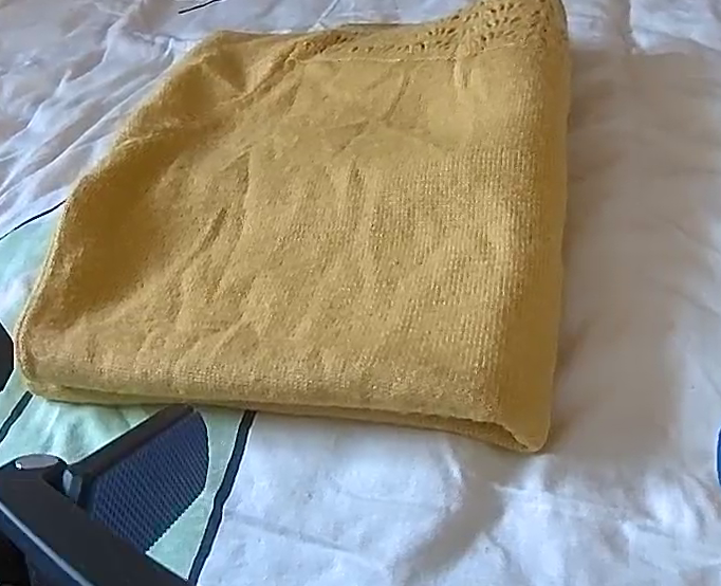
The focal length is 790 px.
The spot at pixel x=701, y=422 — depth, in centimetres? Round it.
That's 22 centimetres.
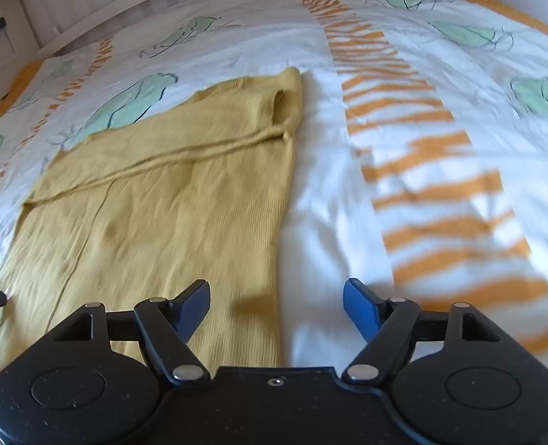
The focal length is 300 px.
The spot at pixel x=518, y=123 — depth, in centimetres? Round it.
That's 19 centimetres.
